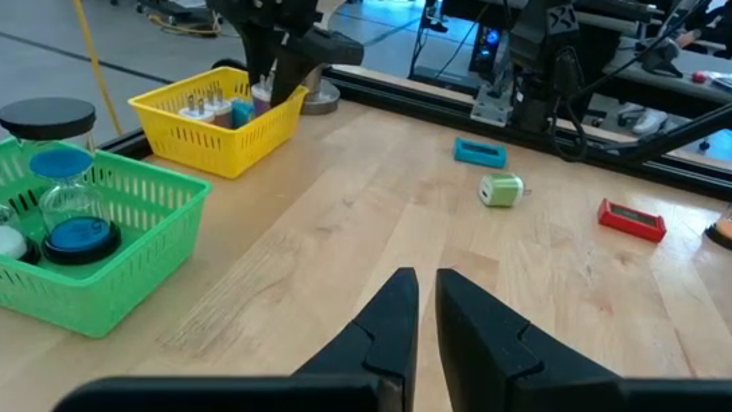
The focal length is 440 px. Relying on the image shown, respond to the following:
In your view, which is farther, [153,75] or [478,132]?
[153,75]

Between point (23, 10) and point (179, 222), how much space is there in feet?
14.97

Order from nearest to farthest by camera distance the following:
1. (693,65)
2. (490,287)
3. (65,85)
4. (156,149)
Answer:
1. (490,287)
2. (156,149)
3. (693,65)
4. (65,85)

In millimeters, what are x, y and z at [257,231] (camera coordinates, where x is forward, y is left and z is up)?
(355, 87, -21)

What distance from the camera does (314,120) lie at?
1.847 feet

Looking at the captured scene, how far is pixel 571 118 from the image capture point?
22.51 inches

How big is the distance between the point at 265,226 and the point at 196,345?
12.6 centimetres

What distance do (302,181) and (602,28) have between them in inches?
29.33

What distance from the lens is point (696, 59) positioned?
1.01 meters

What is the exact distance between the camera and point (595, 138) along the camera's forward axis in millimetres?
611

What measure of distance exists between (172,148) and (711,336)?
1.572 feet

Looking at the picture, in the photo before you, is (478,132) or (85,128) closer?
(85,128)

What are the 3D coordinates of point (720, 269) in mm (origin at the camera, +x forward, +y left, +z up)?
(402, -343, -61)

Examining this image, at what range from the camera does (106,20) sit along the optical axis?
12.219ft

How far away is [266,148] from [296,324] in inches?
9.02

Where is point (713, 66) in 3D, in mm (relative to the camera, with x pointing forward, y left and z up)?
(982, -821, 330)

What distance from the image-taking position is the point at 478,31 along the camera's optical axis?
0.99 meters

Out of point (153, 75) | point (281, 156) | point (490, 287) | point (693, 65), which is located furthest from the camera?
point (153, 75)

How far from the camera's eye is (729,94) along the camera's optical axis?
0.76 metres

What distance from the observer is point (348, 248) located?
0.35 metres

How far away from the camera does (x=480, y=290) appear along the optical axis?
90 mm

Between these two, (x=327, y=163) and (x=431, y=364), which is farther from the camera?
(x=327, y=163)

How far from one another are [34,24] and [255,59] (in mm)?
3967
